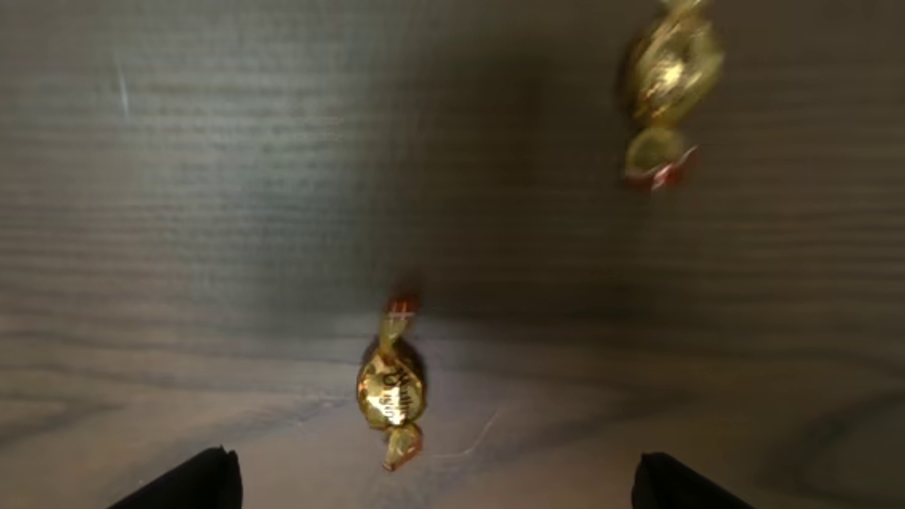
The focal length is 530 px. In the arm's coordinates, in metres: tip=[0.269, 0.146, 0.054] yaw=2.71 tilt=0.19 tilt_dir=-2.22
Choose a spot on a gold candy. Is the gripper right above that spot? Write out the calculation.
Gold candy: at (390, 389)
Going straight down, the gripper lands at: (438, 324)
Gap right in the image ≈ -0.013 m
Gap up in the image ≈ -0.016 m
Image right, in the arm's axes = (cos(yaw), sin(yaw)) = (cos(2.71), sin(2.71)) = (-0.908, 0.418)
Image up, in the arm's axes = (-sin(yaw), cos(yaw)) = (-0.418, -0.908)
Move = gap right × image right + gap up × image up = -0.013 × (-0.908, 0.418) + (-0.016) × (-0.418, -0.908) = (0.018, 0.009) m
Target = tip + move = (0.269, 0.146) + (0.018, 0.009) = (0.287, 0.155) m
Distance to move = √(0.018² + 0.009²) = 0.02012 m
Lined up (within 0.02 m)? 0.02012 ≥ 0.02, so no
